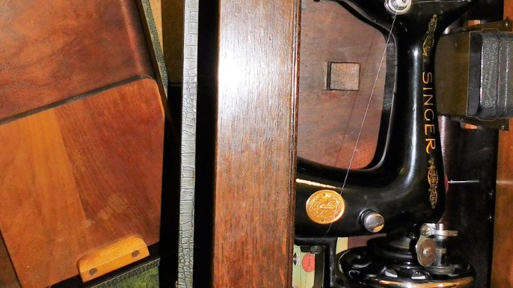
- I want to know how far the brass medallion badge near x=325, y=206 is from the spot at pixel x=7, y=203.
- Around 33.6 centimeters
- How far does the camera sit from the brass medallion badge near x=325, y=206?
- Around 70.8 centimeters
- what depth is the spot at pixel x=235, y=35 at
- Around 64.5 centimeters
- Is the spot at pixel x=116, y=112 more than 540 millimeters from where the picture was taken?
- Yep
